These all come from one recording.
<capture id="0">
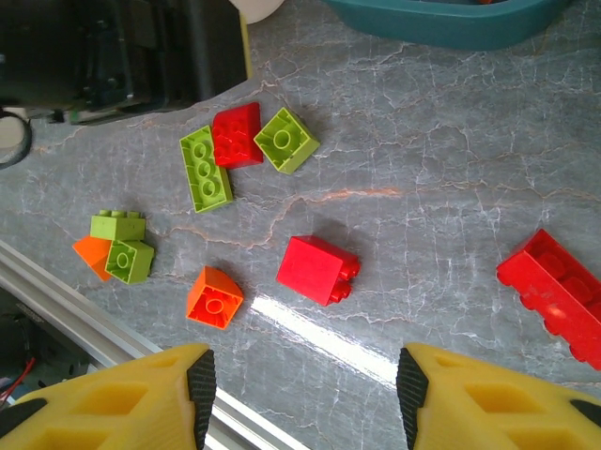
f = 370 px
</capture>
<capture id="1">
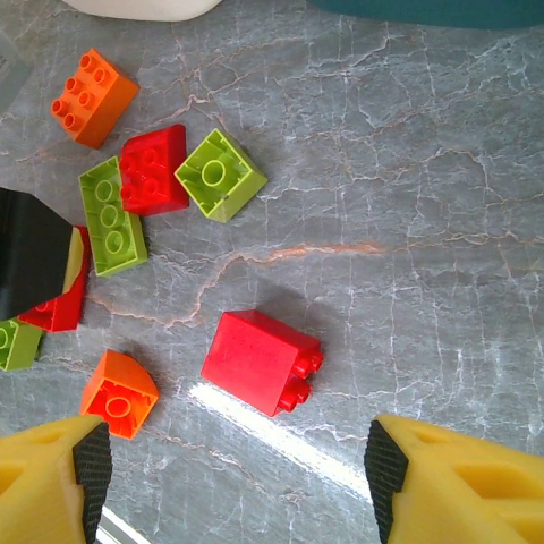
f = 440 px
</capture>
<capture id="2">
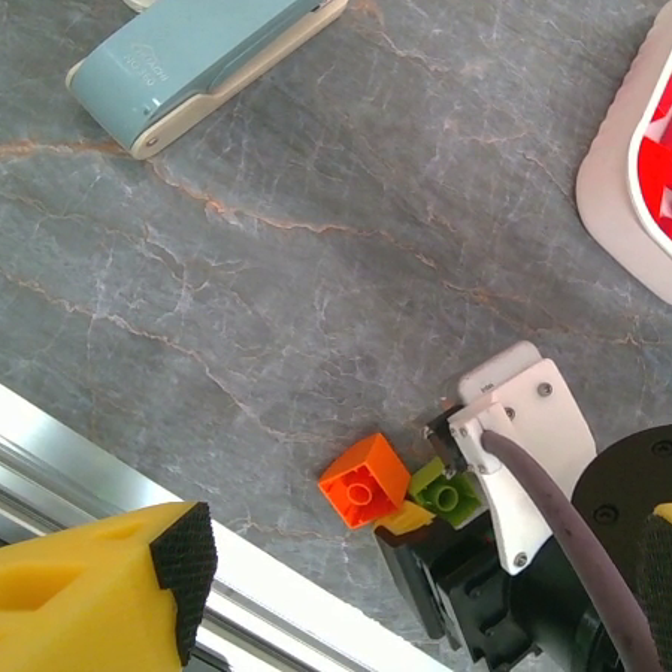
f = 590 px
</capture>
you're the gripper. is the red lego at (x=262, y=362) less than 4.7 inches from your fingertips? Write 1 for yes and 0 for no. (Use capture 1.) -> 1
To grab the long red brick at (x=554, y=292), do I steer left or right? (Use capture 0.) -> right
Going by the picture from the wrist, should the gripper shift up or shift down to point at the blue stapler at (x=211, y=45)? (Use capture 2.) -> up
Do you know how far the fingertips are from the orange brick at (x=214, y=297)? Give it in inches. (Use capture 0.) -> approximately 7.5 inches
